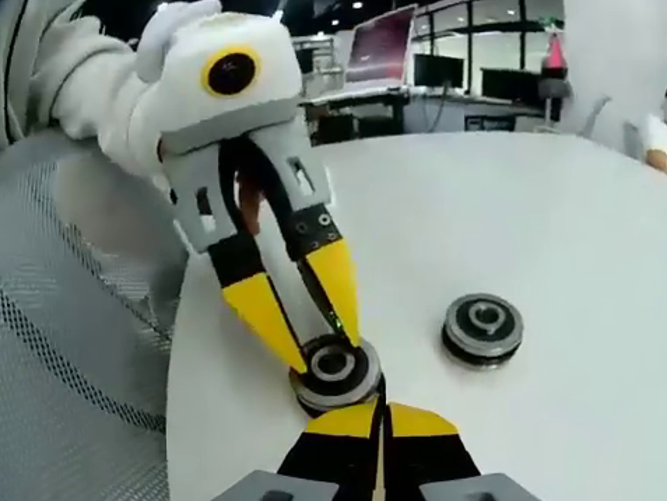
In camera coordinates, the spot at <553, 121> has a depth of 1774 millimeters.
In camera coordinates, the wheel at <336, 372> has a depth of 116 millimeters.
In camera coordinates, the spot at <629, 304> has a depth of 129 millimeters.
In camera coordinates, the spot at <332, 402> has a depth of 107 millimeters.
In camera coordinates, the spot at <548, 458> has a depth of 75 millimeters.
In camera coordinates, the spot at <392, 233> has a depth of 251 millimeters.
